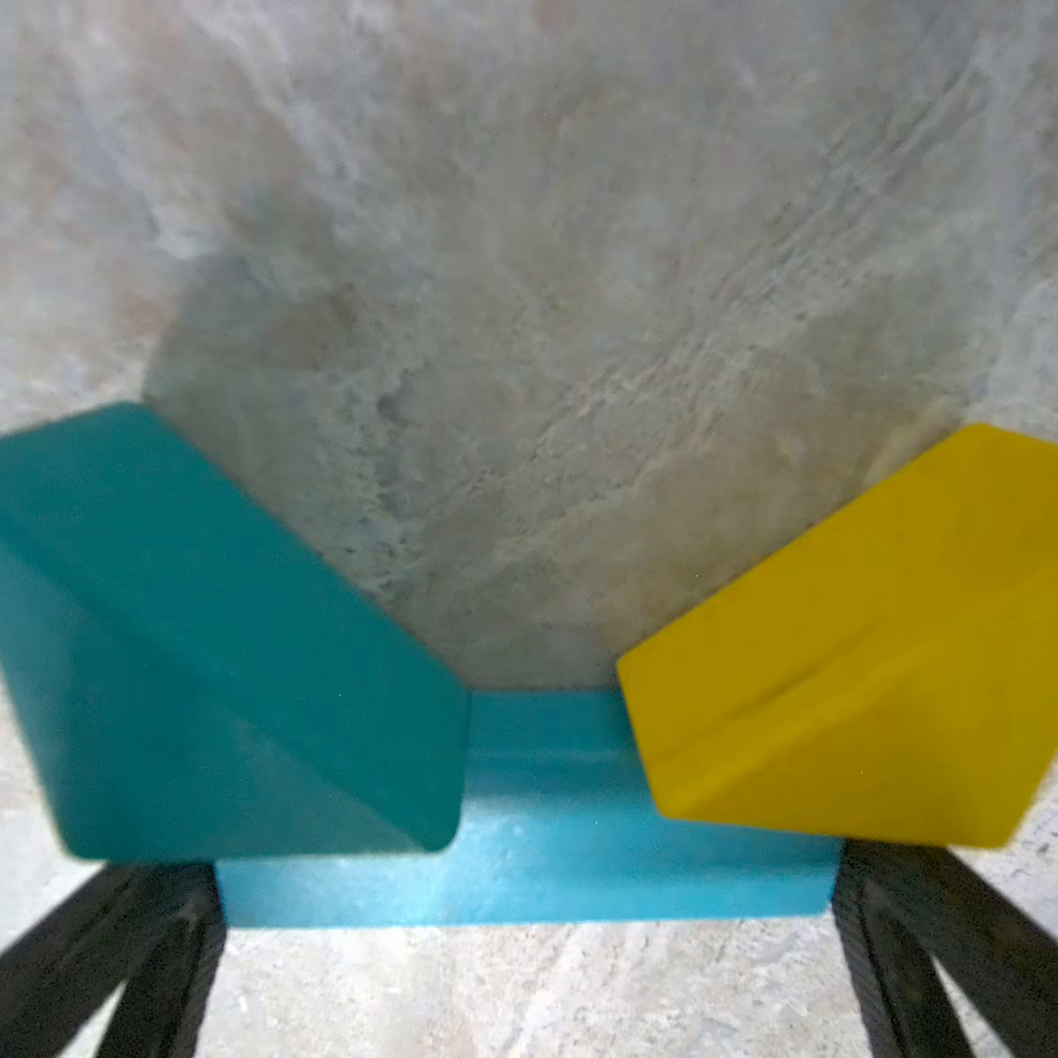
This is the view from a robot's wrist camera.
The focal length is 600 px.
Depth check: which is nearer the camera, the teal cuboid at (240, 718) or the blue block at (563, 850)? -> teal cuboid
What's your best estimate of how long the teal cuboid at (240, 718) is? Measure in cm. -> 5.4
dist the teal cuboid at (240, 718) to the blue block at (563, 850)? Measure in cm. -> 4.8
